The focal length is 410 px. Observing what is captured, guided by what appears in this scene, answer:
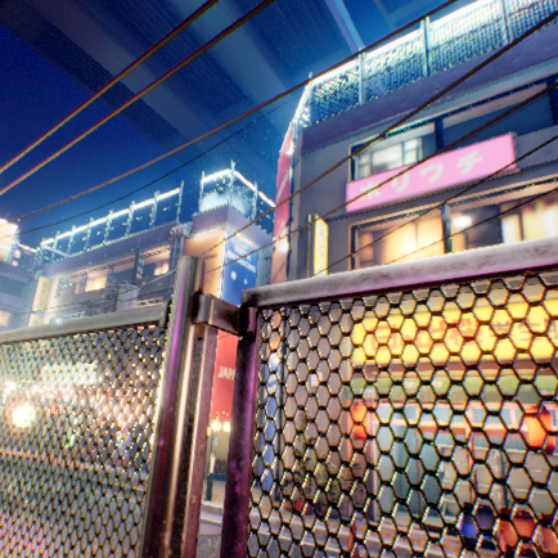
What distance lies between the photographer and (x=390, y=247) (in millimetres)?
13067

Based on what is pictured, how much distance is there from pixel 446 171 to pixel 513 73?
3147 millimetres

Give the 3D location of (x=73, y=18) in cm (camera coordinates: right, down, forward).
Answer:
(-1215, -1517, 2425)

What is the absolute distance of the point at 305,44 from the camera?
27.8 meters

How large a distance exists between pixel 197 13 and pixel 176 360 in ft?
8.62

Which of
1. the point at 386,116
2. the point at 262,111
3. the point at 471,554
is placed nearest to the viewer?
the point at 471,554

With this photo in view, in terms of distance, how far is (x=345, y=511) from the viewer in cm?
1041

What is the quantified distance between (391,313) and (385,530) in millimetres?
5457

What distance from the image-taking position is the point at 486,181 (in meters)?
11.6

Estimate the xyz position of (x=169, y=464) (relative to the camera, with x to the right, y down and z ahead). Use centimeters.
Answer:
(-29, 48, 101)

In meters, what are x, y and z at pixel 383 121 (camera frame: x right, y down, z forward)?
(3.31, -5.04, 14.10)

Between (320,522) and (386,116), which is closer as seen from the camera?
(320,522)

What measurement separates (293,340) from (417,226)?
5.03 metres

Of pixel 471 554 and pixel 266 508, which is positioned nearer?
pixel 471 554

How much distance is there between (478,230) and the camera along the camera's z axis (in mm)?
11866

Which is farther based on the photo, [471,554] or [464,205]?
[464,205]

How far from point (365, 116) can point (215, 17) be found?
15032 millimetres

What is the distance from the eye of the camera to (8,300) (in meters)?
36.8

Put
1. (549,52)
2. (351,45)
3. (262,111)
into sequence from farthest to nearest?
1. (262,111)
2. (351,45)
3. (549,52)

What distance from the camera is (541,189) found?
11.4m

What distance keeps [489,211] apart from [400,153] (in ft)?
11.7

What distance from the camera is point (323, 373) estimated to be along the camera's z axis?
475 inches

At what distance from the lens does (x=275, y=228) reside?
57.3ft
